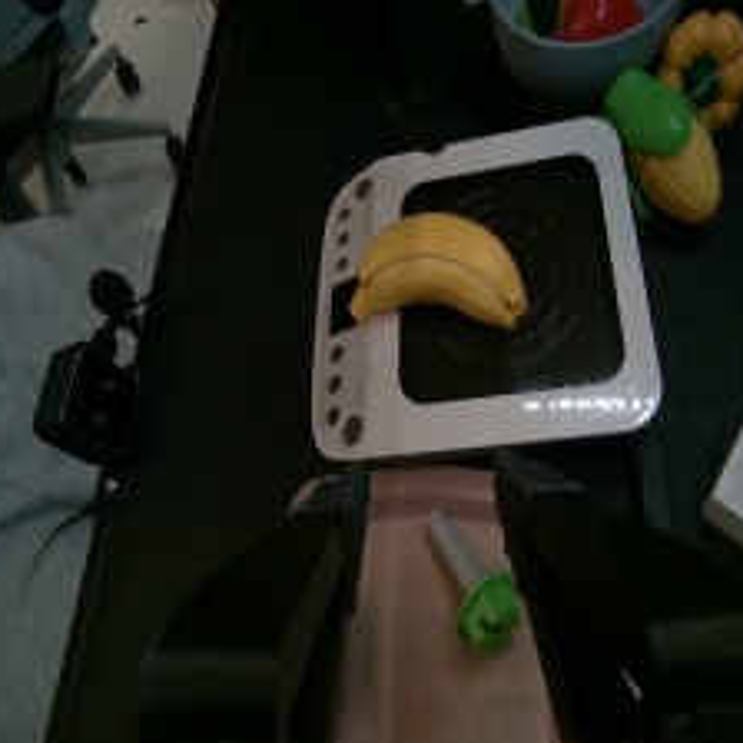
Query: Ignoring the half of the frame that the yellow pepper located at (708, 58) is missing from, which half remains to look at, left or right?
Result: right
Query: Reading the photo right to left like a line of Arabic text, do you come to the green screw located at (489, 615) after or before the photo's centre?
Result: before
Query: Tallying items from right to left across the image, does the green screw located at (489, 615) get tallied before the yellow pepper located at (708, 58)?
Result: no
